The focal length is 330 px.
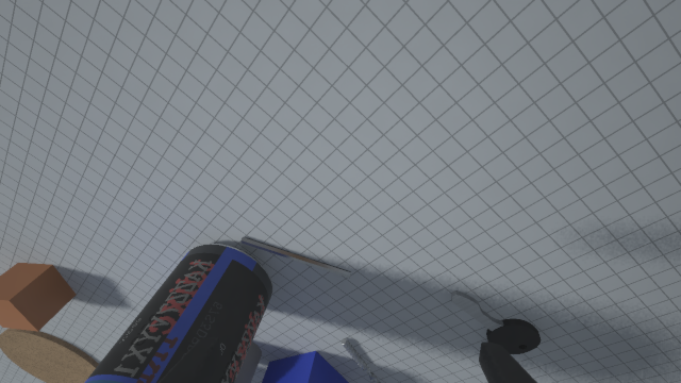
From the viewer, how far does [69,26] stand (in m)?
0.129

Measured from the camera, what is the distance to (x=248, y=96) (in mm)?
132

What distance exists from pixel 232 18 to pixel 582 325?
0.210m

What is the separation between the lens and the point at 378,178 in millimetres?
142

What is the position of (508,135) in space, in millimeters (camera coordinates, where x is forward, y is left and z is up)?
(122, -61, 20)

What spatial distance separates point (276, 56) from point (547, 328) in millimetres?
185

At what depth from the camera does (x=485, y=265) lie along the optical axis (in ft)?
0.517

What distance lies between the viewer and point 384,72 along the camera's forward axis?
0.118 metres

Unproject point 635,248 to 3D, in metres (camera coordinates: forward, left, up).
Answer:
(0.139, -0.122, -0.024)

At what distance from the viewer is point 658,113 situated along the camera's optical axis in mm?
110

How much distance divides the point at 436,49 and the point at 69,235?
0.227 metres

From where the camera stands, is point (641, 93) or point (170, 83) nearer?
point (641, 93)

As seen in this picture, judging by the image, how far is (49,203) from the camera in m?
0.189

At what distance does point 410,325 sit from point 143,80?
0.180 metres

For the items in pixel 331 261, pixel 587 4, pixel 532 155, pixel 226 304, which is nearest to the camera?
pixel 587 4

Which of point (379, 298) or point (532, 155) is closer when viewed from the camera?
point (532, 155)

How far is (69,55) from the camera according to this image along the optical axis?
0.136m
